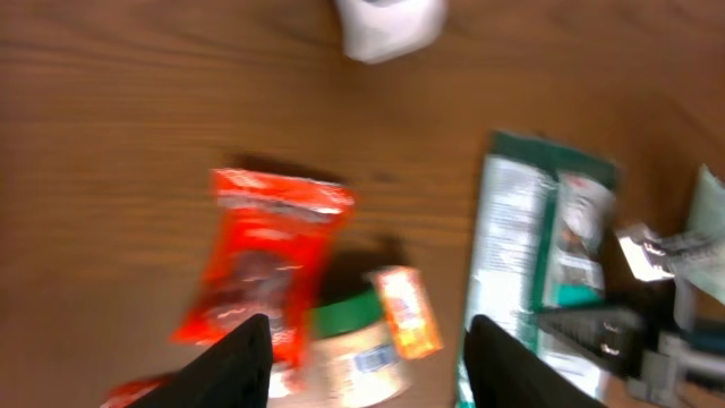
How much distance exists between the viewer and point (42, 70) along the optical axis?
335mm

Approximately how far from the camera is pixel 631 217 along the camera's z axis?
40.9cm

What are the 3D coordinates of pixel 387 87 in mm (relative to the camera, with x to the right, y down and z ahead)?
(24, -122, 385)

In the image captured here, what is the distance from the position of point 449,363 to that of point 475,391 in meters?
0.30

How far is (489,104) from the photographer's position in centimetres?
40.1

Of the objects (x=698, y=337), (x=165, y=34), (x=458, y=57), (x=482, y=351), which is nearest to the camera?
(x=482, y=351)

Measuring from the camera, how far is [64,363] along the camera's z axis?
306 mm

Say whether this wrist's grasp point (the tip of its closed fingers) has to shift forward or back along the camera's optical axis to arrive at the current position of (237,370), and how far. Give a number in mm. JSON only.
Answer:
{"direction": "back", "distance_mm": 19}

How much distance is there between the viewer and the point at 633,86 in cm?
43.4

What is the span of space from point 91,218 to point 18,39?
18.0 centimetres

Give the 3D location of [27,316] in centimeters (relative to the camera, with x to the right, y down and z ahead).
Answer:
(-28.4, 9.4, 30.6)

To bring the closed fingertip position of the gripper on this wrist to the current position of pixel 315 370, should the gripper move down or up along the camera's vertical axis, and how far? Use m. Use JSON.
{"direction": "down", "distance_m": 0.118}

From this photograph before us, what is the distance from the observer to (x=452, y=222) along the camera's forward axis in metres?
0.38

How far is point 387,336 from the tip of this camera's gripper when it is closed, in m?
0.21

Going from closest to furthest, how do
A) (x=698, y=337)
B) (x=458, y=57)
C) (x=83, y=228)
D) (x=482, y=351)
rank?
(x=482, y=351) < (x=698, y=337) < (x=83, y=228) < (x=458, y=57)

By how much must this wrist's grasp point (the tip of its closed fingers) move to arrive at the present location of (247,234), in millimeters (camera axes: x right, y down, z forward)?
(-101, -8, 223)

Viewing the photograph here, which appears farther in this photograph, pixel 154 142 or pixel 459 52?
pixel 459 52

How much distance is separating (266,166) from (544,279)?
0.30 meters

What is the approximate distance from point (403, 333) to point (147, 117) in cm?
30.5

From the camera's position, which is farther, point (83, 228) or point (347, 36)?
point (347, 36)

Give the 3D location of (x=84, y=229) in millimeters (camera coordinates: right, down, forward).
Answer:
(-248, 22, 322)

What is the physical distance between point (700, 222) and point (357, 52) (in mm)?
435

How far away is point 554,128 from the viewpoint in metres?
0.41

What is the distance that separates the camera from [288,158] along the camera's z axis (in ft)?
1.18

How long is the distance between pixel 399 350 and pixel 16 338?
0.32 meters

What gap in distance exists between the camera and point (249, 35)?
0.37 metres

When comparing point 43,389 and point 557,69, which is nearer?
point 43,389
